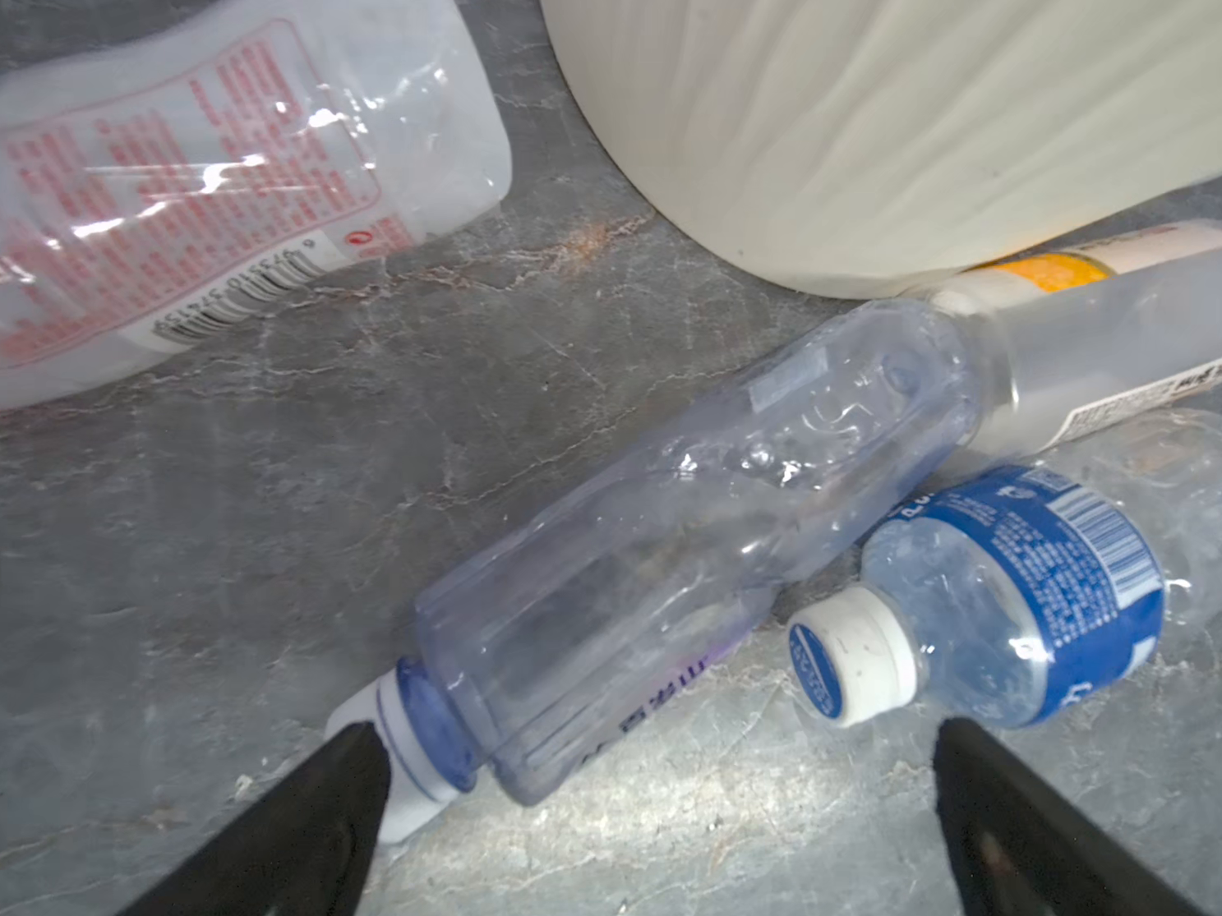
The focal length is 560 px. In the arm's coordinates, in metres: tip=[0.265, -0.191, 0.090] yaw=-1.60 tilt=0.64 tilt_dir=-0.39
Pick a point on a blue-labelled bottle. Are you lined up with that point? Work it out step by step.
Blue-labelled bottle: pixel (1030, 577)
Where the gripper would land if it went straight down: (611, 708)
Offset right in the image ~ 0.104 m
Offset up in the image ~ 0.024 m
Image right, in the arm's axes = (cos(yaw), sin(yaw)) = (cos(-1.60), sin(-1.60)) = (-0.029, -1.000)
Image up, in the arm's axes = (-sin(yaw), cos(yaw)) = (1.000, -0.029)
Move = offset right * image right + offset up * image up = 0.104 * (-0.029, -1.000) + 0.024 * (1.000, -0.029) = (0.021, -0.105) m
Target = tip + move = (0.265, -0.191) + (0.021, -0.105) = (0.286, -0.296) m
Length of the move = sqrt(0.021**2 + (-0.105)**2) = 0.107 m
Lined up (within 0.02 m)? 0.107 >= 0.02, so no
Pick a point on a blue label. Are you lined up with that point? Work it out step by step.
Blue label: pixel (1079, 563)
Where the gripper would land if it went straight down: (611, 708)
Offset right in the image ~ 0.119 m
Offset up in the image ~ 0.027 m
Image right, in the arm's axes = (cos(yaw), sin(yaw)) = (cos(-1.60), sin(-1.60)) = (-0.029, -1.000)
Image up, in the arm's axes = (-sin(yaw), cos(yaw)) = (1.000, -0.029)
Move = offset right * image right + offset up * image up = 0.119 * (-0.029, -1.000) + 0.027 * (1.000, -0.029) = (0.024, -0.120) m
Target = tip + move = (0.265, -0.191) + (0.024, -0.120) = (0.289, -0.311) m
Length of the move = sqrt(0.024**2 + (-0.120)**2) = 0.122 m
Lined up (within 0.02 m)? 0.122 >= 0.02, so no
